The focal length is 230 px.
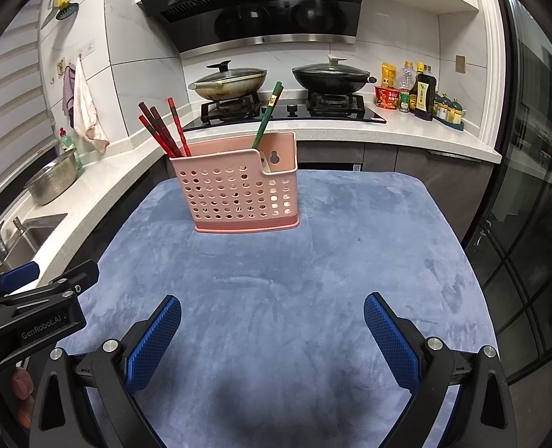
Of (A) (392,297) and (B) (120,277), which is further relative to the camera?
(B) (120,277)

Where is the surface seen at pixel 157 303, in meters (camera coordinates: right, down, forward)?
(-0.172, 0.113, 0.282)

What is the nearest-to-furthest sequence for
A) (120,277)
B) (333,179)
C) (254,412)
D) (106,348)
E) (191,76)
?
(106,348) < (254,412) < (120,277) < (333,179) < (191,76)

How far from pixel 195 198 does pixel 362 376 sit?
339mm

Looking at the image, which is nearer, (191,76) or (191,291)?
(191,291)

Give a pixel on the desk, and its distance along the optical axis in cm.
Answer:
[345,266], 30.9 cm

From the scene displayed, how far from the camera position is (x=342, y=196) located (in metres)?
0.434

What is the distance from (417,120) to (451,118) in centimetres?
21.8

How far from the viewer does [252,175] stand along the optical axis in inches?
12.31

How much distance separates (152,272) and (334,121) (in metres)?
0.669

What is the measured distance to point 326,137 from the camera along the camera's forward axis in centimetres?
63.8

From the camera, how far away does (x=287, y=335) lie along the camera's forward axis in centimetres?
24.1

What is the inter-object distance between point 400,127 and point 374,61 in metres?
0.577

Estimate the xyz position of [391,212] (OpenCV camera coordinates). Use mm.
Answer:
(217, -24, 389)

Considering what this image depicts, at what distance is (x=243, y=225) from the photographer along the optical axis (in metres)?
0.374

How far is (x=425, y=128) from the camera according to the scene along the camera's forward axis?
2.215 ft

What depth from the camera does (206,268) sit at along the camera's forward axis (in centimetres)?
32.8

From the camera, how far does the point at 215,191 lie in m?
0.330
